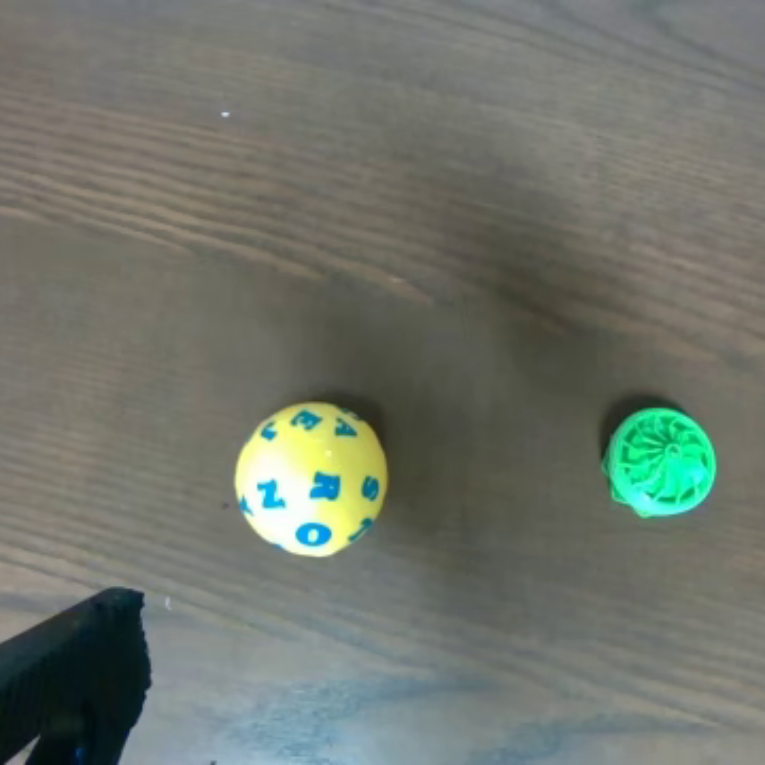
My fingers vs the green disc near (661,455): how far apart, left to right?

9 cm right

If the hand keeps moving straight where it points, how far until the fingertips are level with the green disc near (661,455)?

21 cm

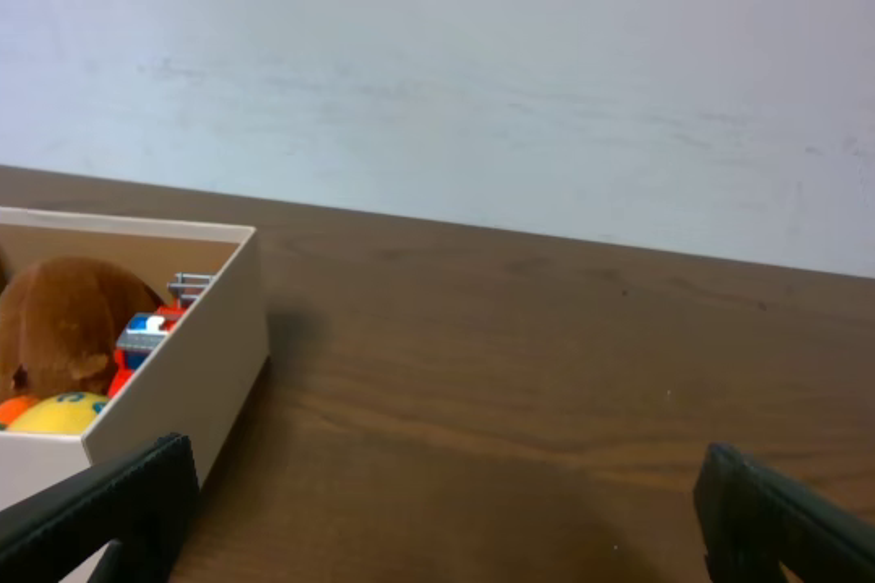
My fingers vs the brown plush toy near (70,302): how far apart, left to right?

20 cm left

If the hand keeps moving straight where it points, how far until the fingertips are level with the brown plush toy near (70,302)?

19 cm

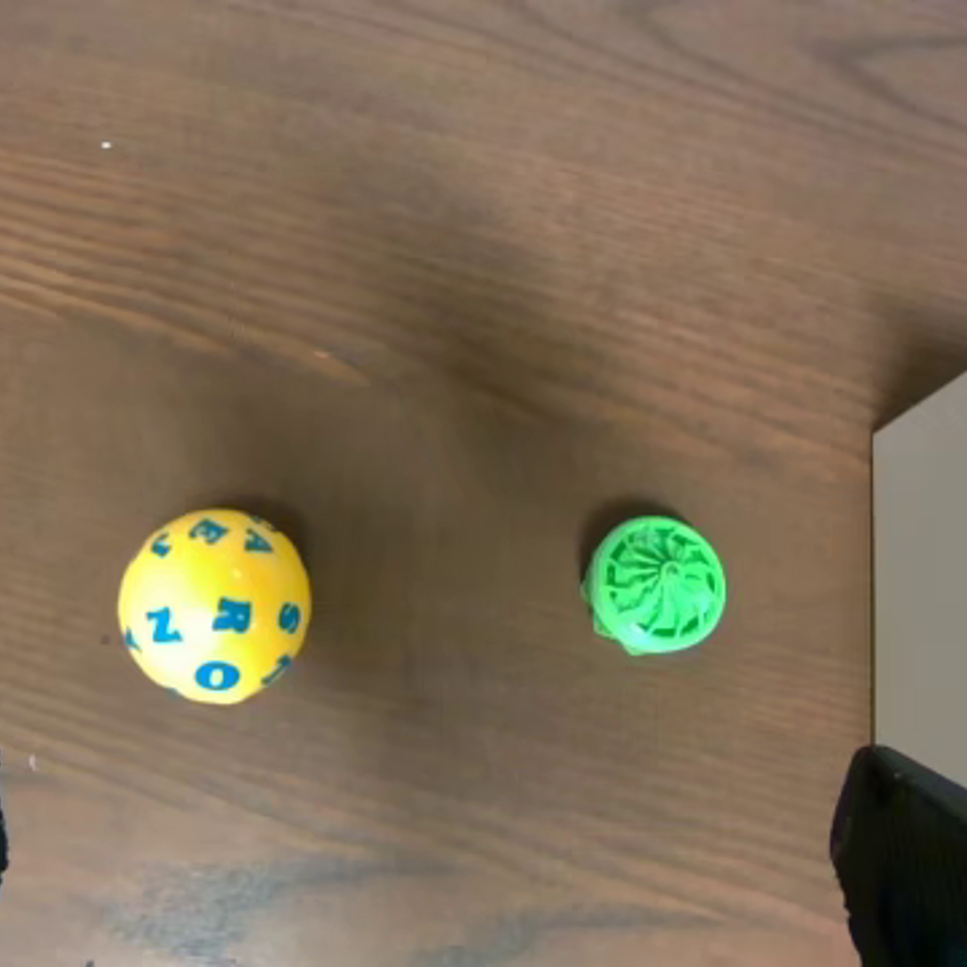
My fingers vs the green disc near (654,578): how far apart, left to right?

9 cm right

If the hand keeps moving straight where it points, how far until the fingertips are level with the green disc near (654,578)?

21 cm

